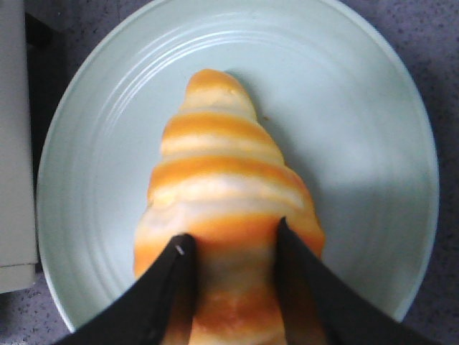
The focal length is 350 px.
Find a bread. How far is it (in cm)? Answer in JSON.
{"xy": [224, 187], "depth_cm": 11.6}
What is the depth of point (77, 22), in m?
0.253
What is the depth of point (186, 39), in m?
0.197
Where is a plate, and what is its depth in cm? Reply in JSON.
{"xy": [337, 98], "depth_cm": 16.5}
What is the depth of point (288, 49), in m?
0.175
